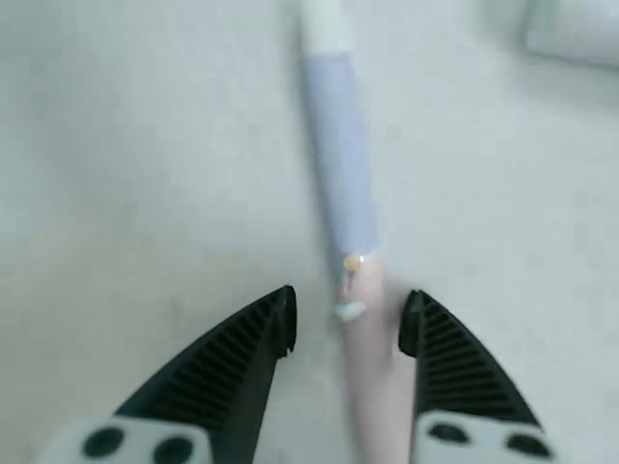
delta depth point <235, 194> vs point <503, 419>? I'd say 52 mm.
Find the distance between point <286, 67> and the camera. 124 mm from the camera.
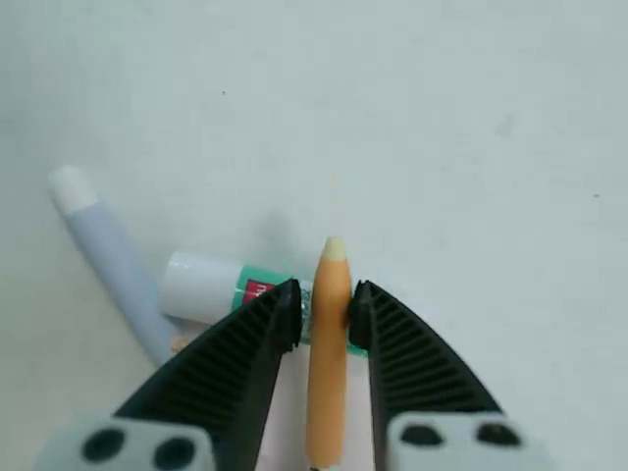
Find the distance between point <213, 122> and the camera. 160 mm from the camera.
